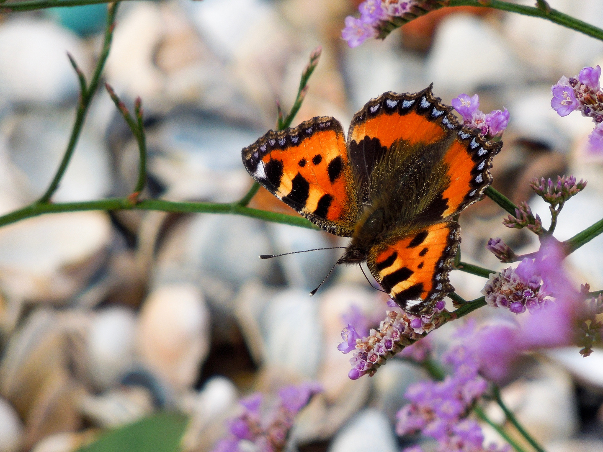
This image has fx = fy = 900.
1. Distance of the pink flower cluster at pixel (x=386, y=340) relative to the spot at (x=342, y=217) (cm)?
5.6 centimetres.
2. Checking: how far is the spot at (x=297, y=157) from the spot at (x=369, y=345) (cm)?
5.5 centimetres.
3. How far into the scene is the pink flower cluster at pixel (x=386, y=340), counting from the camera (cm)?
16.6 centimetres.
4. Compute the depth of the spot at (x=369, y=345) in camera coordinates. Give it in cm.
16.6 centimetres.
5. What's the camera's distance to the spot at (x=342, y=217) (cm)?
21.6 centimetres.
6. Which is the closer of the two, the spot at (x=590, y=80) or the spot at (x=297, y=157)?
The spot at (x=590, y=80).
